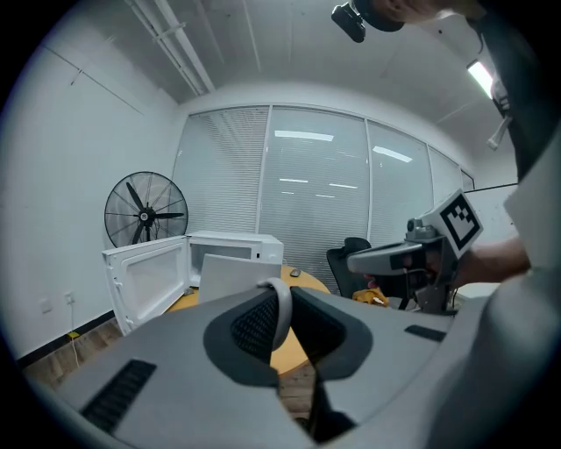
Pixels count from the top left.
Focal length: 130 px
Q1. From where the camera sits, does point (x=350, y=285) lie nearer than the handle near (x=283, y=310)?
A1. No

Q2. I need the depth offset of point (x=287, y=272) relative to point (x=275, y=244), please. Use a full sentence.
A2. Depth-wise, point (x=287, y=272) exceeds point (x=275, y=244) by 33.6 cm.

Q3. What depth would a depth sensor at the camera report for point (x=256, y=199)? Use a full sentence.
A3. In camera coordinates, point (x=256, y=199) has a depth of 122.6 cm.

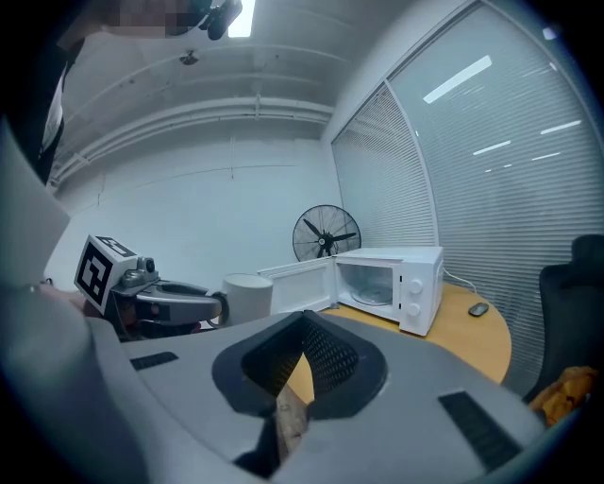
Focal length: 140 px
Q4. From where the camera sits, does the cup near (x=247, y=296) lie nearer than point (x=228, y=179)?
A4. Yes

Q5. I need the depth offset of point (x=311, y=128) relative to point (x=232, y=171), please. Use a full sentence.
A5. Depth-wise, point (x=311, y=128) exceeds point (x=232, y=171) by 33.4 cm.

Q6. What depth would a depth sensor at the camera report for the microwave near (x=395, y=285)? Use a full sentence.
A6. In camera coordinates, the microwave near (x=395, y=285) has a depth of 44.0 cm.

